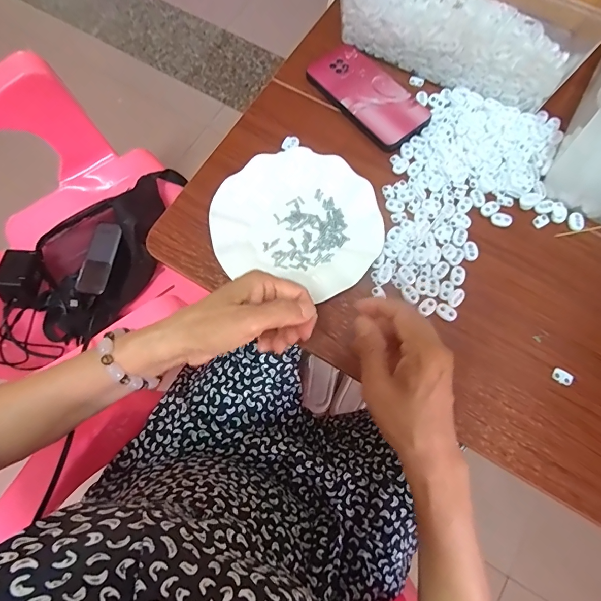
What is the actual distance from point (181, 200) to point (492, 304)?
38.1cm

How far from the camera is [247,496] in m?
0.400

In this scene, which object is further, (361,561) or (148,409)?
(148,409)

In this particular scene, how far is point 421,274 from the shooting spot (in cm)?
42.6

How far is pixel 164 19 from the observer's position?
1246 mm

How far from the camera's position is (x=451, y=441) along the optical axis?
0.295 meters

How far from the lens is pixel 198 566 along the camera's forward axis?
0.767ft

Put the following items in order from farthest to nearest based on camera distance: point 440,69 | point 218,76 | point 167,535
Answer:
1. point 218,76
2. point 440,69
3. point 167,535

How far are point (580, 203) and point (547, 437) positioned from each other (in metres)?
0.269

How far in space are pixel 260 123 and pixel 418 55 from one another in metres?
0.218

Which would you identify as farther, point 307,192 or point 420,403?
point 307,192

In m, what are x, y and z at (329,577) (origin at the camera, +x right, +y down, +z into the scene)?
(0.028, 0.272, 0.374)

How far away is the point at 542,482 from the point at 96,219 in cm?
76.8

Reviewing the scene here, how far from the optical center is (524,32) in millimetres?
483

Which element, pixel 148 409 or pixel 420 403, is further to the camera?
pixel 148 409

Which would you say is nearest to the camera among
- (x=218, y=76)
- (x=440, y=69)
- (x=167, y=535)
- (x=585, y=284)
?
(x=167, y=535)

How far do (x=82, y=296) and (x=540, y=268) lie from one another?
68.2 cm

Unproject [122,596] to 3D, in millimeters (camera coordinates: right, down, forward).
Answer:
(-95, 157, 202)

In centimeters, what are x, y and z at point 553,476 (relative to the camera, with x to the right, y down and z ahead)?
(24.8, 17.3, 37.4)

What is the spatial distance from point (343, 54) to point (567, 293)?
408mm

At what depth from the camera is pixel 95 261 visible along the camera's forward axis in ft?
2.109

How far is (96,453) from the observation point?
463 mm

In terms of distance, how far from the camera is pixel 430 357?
0.282m
